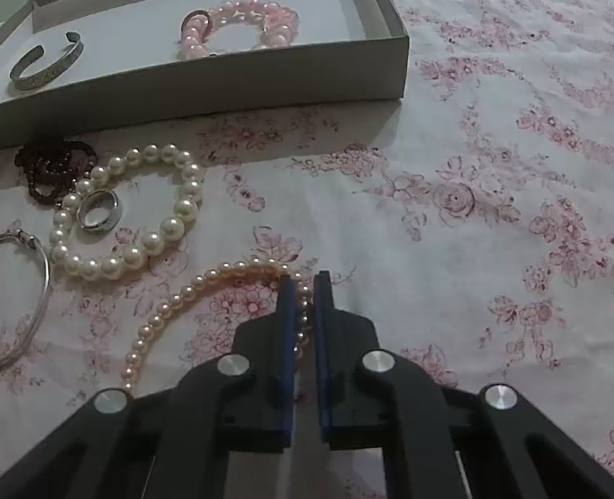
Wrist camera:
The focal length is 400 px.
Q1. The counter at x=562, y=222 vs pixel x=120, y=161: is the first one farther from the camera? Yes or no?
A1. no

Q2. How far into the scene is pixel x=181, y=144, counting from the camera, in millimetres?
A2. 176 millimetres

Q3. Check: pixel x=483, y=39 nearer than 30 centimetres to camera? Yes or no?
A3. yes

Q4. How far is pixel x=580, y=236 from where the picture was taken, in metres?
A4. 0.13 metres

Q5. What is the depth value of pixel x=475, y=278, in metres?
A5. 0.13 metres

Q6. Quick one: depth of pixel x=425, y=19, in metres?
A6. 0.23 metres

